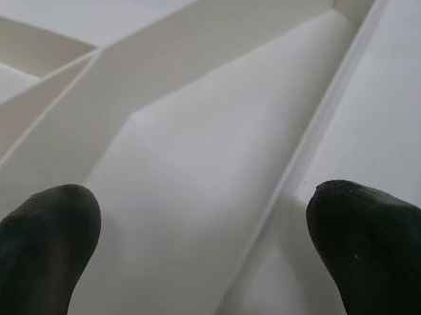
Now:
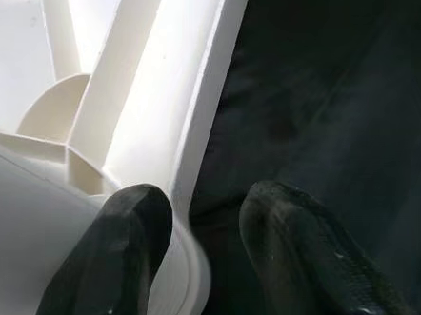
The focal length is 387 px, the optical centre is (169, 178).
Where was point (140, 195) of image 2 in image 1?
on the gripper
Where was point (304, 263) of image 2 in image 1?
on the gripper
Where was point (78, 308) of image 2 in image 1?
on the gripper
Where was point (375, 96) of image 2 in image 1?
out of view
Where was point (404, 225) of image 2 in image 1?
out of view
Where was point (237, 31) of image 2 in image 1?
out of view
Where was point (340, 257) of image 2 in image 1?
on the gripper
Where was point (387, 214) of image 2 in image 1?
out of view
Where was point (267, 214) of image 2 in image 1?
on the gripper
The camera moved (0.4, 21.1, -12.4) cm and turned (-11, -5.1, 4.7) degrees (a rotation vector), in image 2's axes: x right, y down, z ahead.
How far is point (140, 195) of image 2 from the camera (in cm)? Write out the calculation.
Match in image 1: it moves with the camera, so can't triangulate
Depth by eye ≈ 8.2 cm
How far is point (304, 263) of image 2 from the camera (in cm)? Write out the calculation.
Match in image 1: it moves with the camera, so can't triangulate
Depth by eye ≈ 6.5 cm
